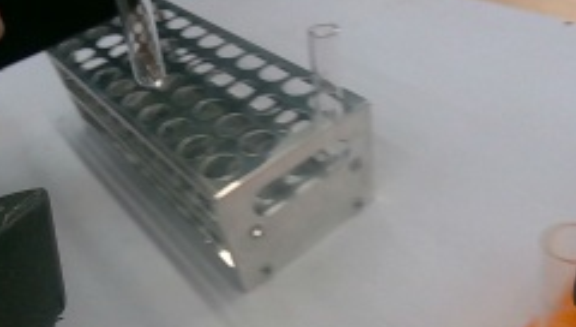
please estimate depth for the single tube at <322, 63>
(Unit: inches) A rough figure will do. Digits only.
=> 11
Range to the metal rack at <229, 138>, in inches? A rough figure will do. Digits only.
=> 11
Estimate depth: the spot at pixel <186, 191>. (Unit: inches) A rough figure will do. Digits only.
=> 11
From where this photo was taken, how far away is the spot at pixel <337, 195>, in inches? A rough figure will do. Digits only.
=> 12
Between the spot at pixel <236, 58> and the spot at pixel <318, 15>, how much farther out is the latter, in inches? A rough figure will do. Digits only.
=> 8
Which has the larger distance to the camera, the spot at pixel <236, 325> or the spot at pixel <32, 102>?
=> spot at pixel <32, 102>
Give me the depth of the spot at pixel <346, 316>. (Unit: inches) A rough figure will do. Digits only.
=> 10
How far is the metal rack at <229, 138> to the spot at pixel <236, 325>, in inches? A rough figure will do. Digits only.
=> 4
